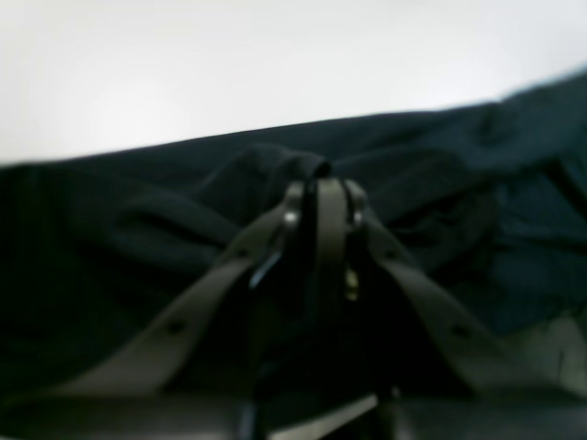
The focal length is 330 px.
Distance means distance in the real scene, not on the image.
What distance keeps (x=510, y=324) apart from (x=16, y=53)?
1.115 feet

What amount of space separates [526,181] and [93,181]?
0.300 metres

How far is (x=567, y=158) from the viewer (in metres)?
0.264

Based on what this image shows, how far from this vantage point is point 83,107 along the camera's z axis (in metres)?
0.204

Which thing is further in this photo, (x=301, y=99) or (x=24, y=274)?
(x=301, y=99)

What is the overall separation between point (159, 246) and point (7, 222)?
8.0 cm

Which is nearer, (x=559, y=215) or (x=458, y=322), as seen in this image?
(x=458, y=322)

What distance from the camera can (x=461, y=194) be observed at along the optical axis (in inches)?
8.53

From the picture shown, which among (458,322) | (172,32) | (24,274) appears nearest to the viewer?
(458,322)

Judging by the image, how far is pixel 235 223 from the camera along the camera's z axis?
18.5 cm

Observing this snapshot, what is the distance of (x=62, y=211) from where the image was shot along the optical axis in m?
0.185

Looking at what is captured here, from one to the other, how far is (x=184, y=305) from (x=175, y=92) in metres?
0.187

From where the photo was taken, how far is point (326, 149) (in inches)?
9.00

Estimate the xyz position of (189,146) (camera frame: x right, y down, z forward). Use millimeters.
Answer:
(-63, -45, 210)

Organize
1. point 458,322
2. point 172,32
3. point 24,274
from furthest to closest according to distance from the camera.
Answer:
point 172,32, point 24,274, point 458,322

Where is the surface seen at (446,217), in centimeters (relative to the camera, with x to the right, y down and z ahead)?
(9.9, -0.1, 20.8)

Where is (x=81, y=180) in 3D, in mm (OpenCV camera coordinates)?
(-117, -22, 192)

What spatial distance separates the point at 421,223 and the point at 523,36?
0.264 meters

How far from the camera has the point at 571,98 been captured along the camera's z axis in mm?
305

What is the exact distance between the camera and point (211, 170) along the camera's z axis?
0.672ft

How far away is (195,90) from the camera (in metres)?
0.223

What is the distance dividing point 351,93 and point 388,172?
3.04 inches
